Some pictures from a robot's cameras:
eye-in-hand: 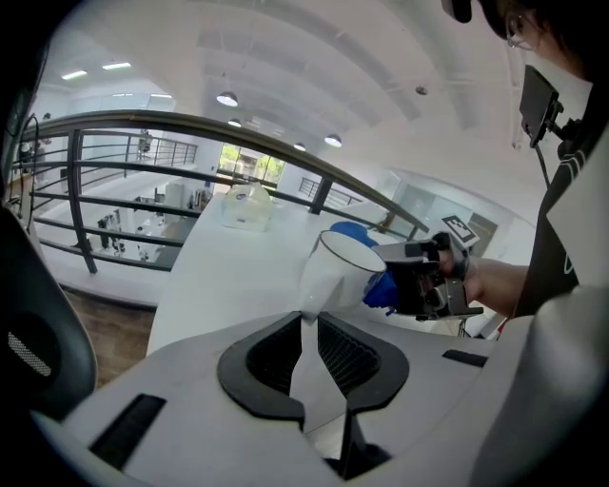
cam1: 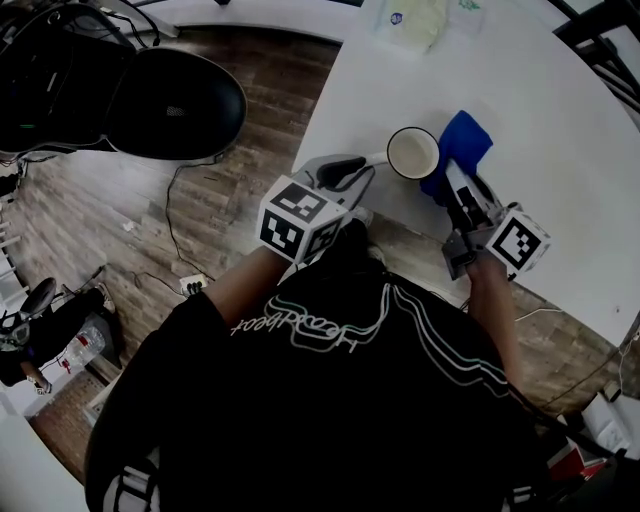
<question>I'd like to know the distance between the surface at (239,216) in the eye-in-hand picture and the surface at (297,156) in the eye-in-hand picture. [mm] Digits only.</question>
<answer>440</answer>
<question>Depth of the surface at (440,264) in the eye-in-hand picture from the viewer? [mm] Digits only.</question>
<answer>164</answer>
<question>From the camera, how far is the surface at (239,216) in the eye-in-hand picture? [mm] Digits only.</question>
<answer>279</answer>
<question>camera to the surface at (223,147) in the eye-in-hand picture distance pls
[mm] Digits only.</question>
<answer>5226</answer>
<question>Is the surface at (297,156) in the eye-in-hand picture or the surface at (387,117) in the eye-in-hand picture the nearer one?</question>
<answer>surface at (297,156) in the eye-in-hand picture</answer>
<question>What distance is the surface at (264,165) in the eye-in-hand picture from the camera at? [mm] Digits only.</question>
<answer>6094</answer>
